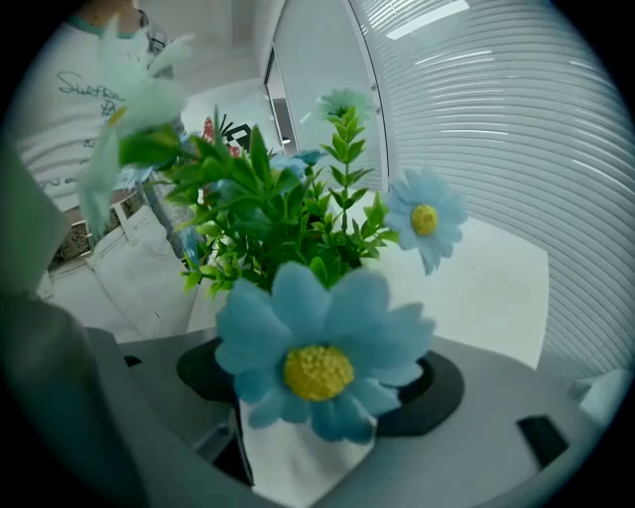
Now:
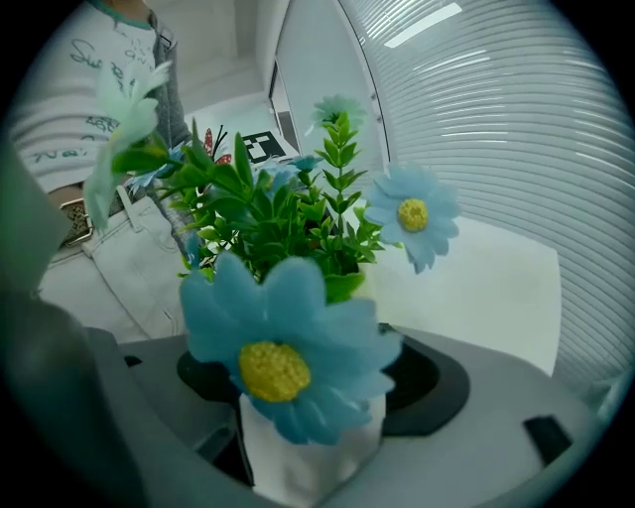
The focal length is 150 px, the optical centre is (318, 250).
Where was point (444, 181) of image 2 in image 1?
[440, 176]
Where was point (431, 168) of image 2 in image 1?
[428, 162]
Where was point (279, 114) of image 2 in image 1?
[274, 101]
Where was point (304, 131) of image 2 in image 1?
[299, 118]
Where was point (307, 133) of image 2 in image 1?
[302, 120]
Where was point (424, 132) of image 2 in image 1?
[423, 126]
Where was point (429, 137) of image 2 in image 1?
[428, 132]
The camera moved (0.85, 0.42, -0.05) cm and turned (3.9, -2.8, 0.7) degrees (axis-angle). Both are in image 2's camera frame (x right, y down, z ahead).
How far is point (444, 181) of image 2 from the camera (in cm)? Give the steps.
Same point in image 1: (440, 176)
Lens distortion: too large to triangulate
Estimated depth ≈ 37.4 cm
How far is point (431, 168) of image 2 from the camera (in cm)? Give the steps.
Same point in image 1: (428, 162)
Lens distortion: too large to triangulate
Estimated depth ≈ 39.7 cm
